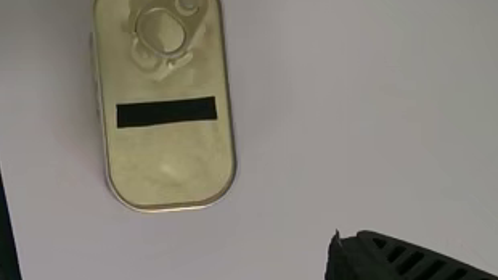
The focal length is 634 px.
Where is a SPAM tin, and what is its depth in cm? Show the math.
Pixel: (171, 165)
Opposite edges: (98, 95), (226, 83)
Size in pixels = sqrt((226 - 98)^2 + (95 - 83)^2) = 129 px
Actual size: about 5.5 cm
Depth = focal length * actual size / size in pixels = 634 * 5.5 / 129 = 27.0 cm
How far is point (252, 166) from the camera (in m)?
0.319
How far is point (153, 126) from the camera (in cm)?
26.7
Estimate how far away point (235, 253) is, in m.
0.318
